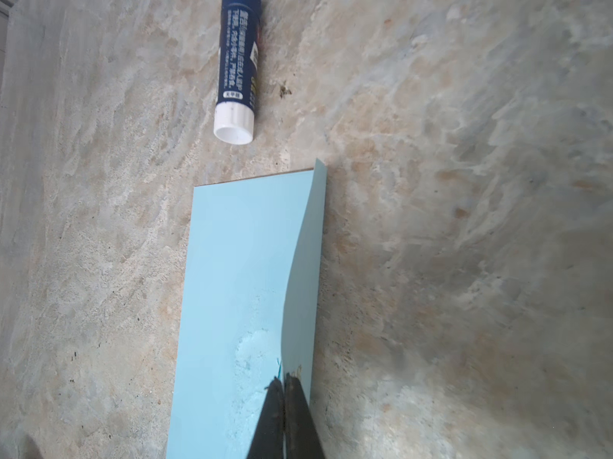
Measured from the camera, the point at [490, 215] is 0.119 m away.
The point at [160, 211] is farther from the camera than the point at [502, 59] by 0.088 m.
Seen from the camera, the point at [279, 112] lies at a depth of 0.172 m.
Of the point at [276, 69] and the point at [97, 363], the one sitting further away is the point at [97, 363].
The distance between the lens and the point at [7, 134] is 0.401 m.
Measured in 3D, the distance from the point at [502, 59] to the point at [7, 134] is 0.652 m.
